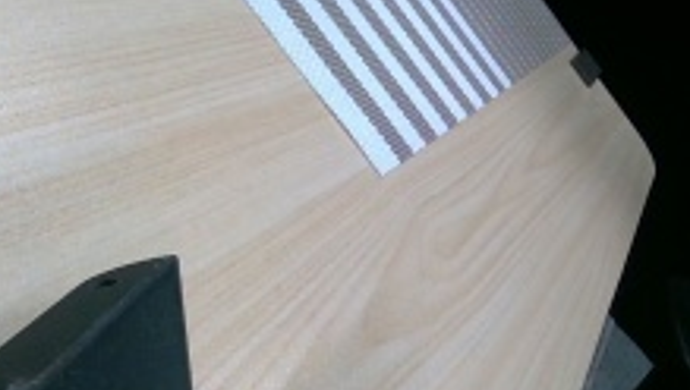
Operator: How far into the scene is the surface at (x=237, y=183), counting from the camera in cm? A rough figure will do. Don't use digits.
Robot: Seventeen centimetres.
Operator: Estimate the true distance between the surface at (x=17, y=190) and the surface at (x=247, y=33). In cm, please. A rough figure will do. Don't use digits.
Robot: Nine centimetres.
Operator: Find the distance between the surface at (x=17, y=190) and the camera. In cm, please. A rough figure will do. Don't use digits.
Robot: Thirteen centimetres.
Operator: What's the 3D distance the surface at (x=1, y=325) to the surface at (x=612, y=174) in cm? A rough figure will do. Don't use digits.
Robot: Thirty-three centimetres.
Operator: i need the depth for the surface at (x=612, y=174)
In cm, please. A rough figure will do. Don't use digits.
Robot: Thirty-seven centimetres.
